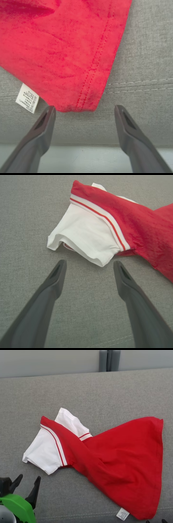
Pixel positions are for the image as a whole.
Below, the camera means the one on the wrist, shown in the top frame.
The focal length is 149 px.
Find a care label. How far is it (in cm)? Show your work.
Location: (27, 102)
Opposite edges: (19, 92), (37, 104)
Size in pixels = sqrt((37 - 19)^2 + (104 - 92)^2) = 22 px
Physical size: about 2.5 cm
Depth = focal length * physical size / size in pixels = 149 * 2.5 / 22 = 16.9 cm
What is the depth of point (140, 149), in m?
0.073
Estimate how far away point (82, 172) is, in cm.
31.7
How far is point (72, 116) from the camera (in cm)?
17.1
